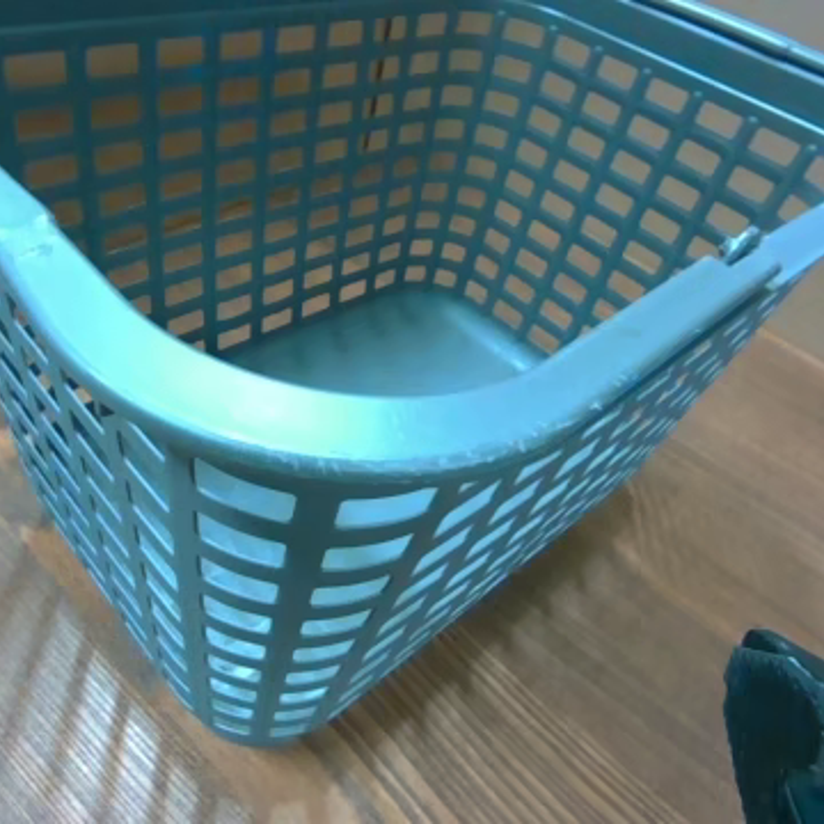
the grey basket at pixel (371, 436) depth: 5 inches.
